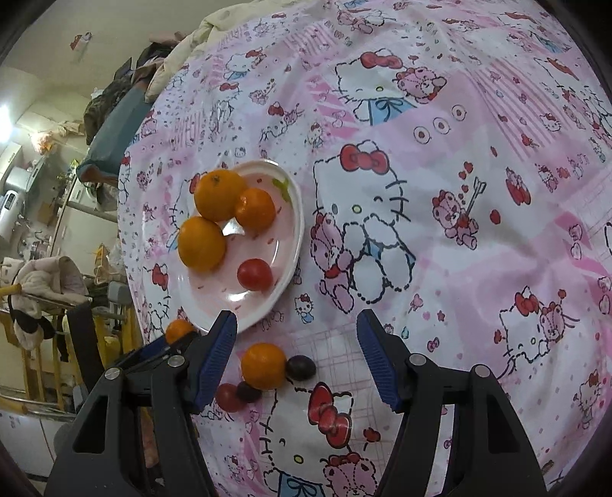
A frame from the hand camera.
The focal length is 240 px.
smaller orange visible? yes
Could you estimate how far the spot at 419,98 is from the camera? Answer in a sentence. From where the picture was taken, the spot at 419,98 is about 6.5 inches away.
Depth comparison between the spot at 307,190 and the spot at 166,365: which is farther? Answer in a sentence. Of the spot at 307,190 and the spot at 166,365, the one farther from the camera is the spot at 307,190.
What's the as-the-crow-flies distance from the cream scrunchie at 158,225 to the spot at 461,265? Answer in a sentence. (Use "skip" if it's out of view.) skip
